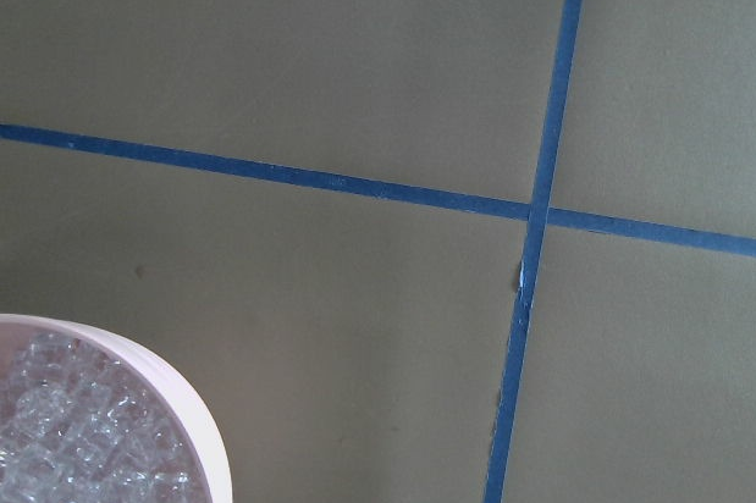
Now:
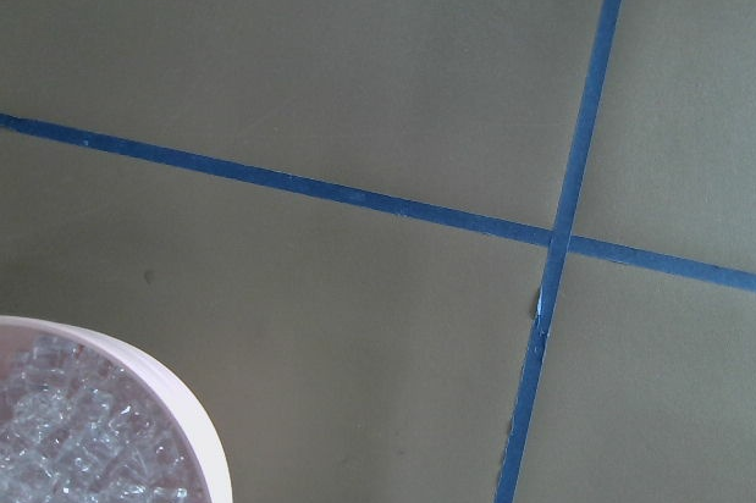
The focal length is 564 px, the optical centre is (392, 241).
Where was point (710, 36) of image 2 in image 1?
[676, 3]
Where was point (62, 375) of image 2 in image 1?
[60, 370]
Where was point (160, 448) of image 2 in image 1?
[158, 435]
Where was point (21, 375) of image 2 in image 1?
[22, 372]
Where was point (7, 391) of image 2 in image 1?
[9, 389]
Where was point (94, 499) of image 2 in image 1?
[98, 487]
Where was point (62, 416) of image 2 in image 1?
[63, 410]
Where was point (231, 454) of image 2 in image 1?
[230, 440]
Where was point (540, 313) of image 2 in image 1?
[522, 285]
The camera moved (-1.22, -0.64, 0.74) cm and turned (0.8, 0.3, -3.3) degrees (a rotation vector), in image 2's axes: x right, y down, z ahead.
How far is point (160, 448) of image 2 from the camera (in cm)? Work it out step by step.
In image 1: (158, 435)
Lens distortion: small
Corrected for the turn = (158, 435) rotated by (-0.8, -0.3, 3.3) degrees = (142, 430)
Shift in x = 142 - 160 = -18 px
Pixels from centre = 142 - 392 = -250 px
Depth = (focal length * move right - pixels from centre * move ahead) / shift = (564 * (-1.22) - (-250) * 0.74) / (-18) = (-688.08 - (-185)) / (-18) = -503.08 / (-18) = 27.9 cm
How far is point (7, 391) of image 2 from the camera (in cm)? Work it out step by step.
In image 1: (9, 389)
Lens distortion: small
Corrected for the turn = (9, 389) rotated by (-0.8, -0.3, 3.3) degrees = (-5, 375)
Shift in y = 375 - 391 = -16 px
Pixels from centre = 375 - 241 = 134 px
Depth = (focal length * move down - pixels from centre * move ahead) / shift = (564 * (-0.64) - 134 * 0.74) / (-16) = (-360.96 - 99.16) / (-16) = -460.12 / (-16) = 28.8 cm
